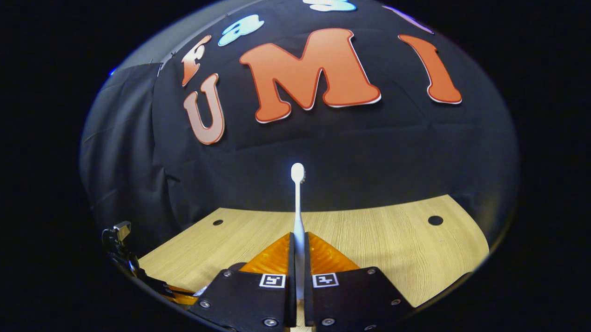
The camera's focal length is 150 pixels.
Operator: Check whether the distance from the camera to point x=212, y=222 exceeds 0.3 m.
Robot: yes
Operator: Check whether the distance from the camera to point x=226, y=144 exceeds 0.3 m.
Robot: yes
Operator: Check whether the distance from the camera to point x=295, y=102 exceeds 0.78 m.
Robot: no
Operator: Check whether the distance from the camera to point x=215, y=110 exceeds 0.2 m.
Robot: yes
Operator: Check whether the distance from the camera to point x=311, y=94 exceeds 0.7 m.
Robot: no
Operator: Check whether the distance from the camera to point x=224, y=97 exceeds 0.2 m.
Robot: yes
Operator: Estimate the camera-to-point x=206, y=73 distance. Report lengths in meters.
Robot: about 0.416 m
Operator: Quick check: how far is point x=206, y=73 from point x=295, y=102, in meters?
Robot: about 0.443 m
